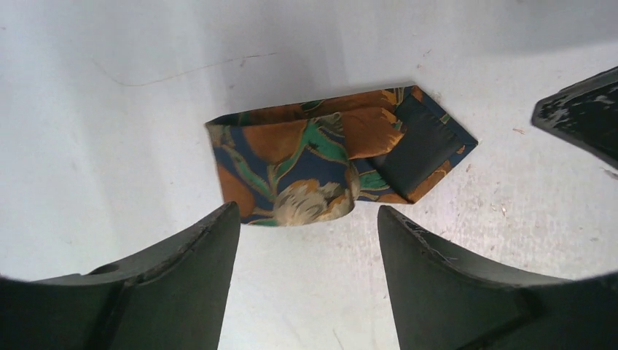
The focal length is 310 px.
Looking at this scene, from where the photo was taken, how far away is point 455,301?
0.070 m

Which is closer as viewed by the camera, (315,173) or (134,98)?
(315,173)

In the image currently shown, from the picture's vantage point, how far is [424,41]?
19.7 cm

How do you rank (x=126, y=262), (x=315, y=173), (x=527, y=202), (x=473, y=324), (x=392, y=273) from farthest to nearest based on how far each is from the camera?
1. (x=527, y=202)
2. (x=315, y=173)
3. (x=392, y=273)
4. (x=126, y=262)
5. (x=473, y=324)

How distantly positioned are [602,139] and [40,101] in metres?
0.404

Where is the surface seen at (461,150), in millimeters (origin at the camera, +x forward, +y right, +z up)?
(205, 99, 17)

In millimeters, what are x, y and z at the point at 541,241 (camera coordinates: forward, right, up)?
(214, 159, -46)

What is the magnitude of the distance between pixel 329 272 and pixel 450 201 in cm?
11.3

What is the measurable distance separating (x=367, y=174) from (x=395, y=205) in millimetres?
35

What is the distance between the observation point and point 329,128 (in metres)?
0.178

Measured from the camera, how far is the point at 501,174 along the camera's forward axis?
0.684 feet

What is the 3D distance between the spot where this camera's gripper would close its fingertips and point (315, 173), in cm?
3.7

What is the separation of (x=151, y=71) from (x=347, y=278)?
0.766ft

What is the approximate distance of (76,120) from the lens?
0.931ft

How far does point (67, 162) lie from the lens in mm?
301

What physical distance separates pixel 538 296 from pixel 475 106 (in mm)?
182

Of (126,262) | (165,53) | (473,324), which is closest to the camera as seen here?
(473,324)

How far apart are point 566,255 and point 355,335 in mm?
173

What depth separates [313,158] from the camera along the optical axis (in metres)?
0.178

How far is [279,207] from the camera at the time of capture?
0.612 feet

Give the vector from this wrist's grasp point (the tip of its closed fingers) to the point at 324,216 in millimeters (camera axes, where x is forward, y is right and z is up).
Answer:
(40, 11, -7)

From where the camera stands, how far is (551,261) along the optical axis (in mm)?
217

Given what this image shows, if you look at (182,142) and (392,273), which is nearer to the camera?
(392,273)

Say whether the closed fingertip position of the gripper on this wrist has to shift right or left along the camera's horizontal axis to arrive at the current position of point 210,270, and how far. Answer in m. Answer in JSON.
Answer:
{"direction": "left", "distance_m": 0.033}

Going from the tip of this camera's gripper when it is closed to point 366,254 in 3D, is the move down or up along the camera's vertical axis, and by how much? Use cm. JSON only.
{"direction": "down", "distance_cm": 4.5}

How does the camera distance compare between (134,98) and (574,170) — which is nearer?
(574,170)

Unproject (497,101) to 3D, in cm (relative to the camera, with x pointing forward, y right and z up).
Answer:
(19.7, 11.8, 4.7)
